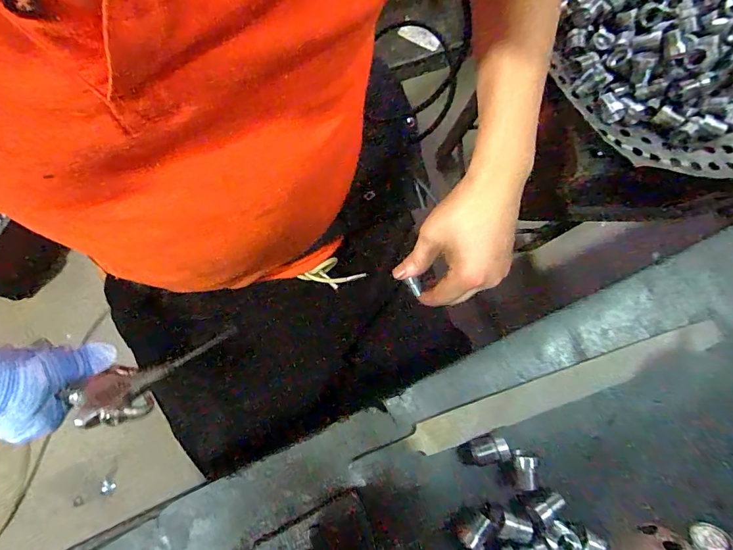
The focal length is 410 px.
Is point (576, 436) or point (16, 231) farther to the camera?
point (16, 231)

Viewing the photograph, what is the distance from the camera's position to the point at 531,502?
298 millimetres

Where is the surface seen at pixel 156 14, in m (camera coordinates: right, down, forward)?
(-0.072, -0.089, 0.135)

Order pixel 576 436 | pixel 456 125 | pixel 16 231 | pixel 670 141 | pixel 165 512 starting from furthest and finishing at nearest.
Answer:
pixel 16 231, pixel 670 141, pixel 456 125, pixel 576 436, pixel 165 512

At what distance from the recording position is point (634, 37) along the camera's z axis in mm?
436

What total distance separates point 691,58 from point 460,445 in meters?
0.414

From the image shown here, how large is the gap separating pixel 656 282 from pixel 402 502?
27.8 centimetres

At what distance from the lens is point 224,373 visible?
41.5 centimetres

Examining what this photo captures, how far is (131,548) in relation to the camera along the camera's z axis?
0.921ft

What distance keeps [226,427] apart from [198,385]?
0.051 m

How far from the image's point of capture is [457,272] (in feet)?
1.084

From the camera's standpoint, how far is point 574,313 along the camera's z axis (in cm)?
36.0

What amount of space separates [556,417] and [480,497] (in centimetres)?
8.7

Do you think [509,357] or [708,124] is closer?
[509,357]

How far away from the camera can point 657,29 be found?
16.88 inches

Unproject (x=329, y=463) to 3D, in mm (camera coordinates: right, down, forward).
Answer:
(-29, 141, 309)

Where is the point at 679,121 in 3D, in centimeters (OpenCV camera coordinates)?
(29.6, -14.7, 43.0)

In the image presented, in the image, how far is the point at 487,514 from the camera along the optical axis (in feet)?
0.971

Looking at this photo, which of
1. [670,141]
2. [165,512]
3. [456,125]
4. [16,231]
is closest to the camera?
[165,512]

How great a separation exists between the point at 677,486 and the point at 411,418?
0.582ft

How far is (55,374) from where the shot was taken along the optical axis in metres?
0.296

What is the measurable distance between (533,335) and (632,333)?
0.084m

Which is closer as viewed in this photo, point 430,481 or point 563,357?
point 430,481
